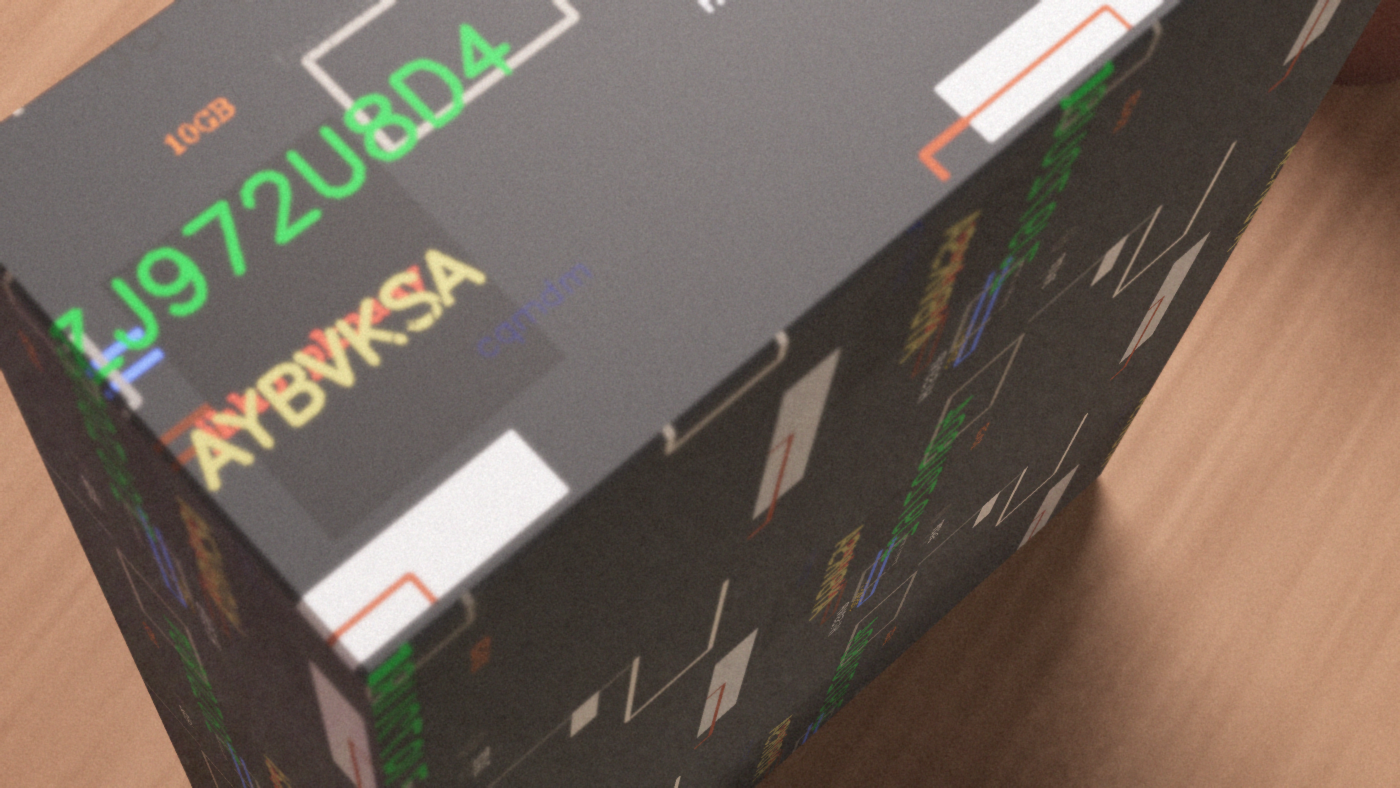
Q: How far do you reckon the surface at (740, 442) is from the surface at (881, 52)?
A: 3.9 centimetres
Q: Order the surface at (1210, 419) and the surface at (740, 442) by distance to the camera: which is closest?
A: The surface at (740, 442)
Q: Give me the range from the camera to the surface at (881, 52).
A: 23.1 centimetres
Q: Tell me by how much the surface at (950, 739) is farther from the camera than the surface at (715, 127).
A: 20.3 centimetres
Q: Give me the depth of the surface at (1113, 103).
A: 24.3 centimetres
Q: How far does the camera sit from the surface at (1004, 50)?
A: 23.2 centimetres
